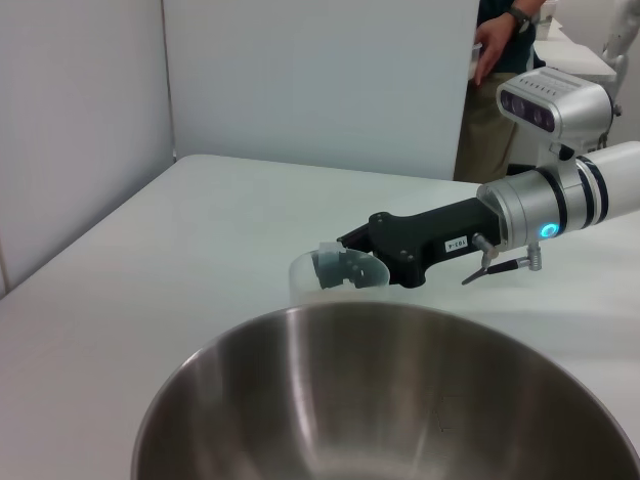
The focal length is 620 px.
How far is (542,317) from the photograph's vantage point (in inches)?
20.69

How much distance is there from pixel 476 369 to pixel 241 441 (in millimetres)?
136

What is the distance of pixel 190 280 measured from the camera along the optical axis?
56.2cm

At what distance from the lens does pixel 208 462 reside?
1.051ft

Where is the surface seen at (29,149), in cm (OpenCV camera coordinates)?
(-25.9, -8.0, 55.7)

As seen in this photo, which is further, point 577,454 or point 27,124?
point 27,124

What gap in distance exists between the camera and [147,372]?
0.452 m

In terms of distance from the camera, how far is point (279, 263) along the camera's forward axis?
1.943 feet

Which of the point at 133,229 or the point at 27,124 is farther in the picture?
the point at 133,229

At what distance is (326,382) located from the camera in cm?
36.7

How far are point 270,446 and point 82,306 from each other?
0.811ft

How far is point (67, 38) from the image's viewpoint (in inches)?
23.44

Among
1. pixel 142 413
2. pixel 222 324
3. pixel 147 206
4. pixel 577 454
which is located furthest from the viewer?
pixel 147 206

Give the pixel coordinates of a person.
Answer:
(500,64)

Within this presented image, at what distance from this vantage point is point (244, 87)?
0.814 metres

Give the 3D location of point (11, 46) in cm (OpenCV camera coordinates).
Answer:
(-25.5, -16.1, 51.9)

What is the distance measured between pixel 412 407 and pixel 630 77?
7.352 feet

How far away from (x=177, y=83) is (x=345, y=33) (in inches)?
9.28
